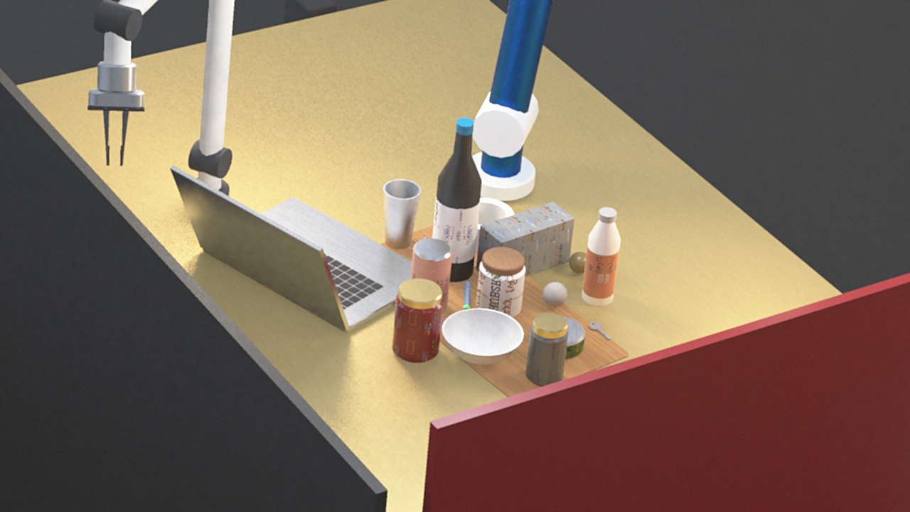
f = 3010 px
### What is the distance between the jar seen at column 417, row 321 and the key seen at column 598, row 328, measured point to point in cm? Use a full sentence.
Between the jar seen at column 417, row 321 and the key seen at column 598, row 328, the distance is 35 cm.

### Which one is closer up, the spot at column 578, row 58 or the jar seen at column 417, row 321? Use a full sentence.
Between the spot at column 578, row 58 and the jar seen at column 417, row 321, the one closer to the camera is the jar seen at column 417, row 321.

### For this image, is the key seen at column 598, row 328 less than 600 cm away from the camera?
Yep.

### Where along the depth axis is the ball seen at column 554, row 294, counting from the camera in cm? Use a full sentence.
The camera depth at the ball seen at column 554, row 294 is 514 cm.

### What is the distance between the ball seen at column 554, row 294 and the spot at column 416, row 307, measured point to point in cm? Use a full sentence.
The distance separating the ball seen at column 554, row 294 and the spot at column 416, row 307 is roughly 31 cm.

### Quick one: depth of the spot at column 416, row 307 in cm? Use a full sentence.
Measured from the camera, the spot at column 416, row 307 is 493 cm away.

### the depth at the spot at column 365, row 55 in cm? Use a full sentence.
The spot at column 365, row 55 appears at a camera distance of 584 cm.

